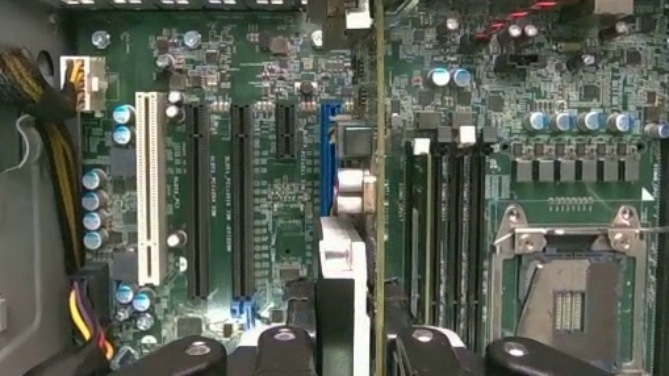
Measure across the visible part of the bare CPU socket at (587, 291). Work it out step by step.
Actual size ≈ 7.7 cm
Opposite edges: (491, 289), (646, 293)
Size in the image = √((646 - 491)² + (293 - 289)²) = 155 px
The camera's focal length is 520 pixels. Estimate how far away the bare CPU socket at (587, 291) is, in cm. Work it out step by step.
Distance = focal length × actual size / size in the image = 520 × 7.7 / 155 = 25.8 cm
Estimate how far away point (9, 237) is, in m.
0.19
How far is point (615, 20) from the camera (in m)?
0.23
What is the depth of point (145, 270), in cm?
22.9
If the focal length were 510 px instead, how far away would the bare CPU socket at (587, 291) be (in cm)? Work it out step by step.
Distance = focal length × actual size / size in the image = 510 × 7.7 / 155 = 25.3 cm
